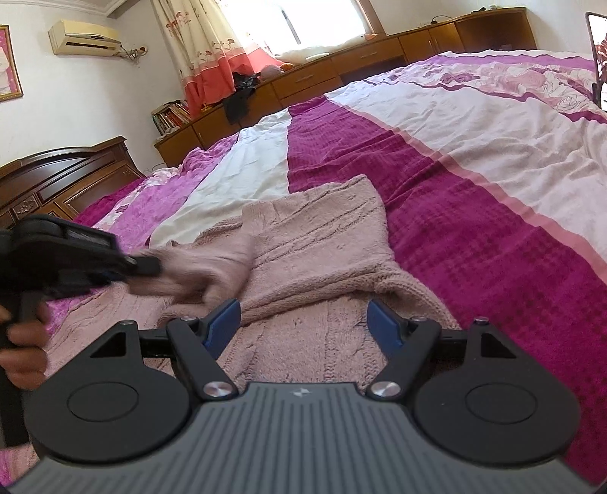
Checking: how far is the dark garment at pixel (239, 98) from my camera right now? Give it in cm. Somewhere near 205.3 cm.
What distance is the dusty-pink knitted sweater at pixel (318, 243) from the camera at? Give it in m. It's 0.252 m away.
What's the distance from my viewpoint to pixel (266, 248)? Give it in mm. It's 281 mm away.
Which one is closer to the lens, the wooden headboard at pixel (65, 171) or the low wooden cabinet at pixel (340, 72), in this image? The wooden headboard is closest.
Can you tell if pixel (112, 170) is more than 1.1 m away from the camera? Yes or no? yes
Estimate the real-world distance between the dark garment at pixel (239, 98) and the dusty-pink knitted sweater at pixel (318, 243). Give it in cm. Around 218.4 cm.
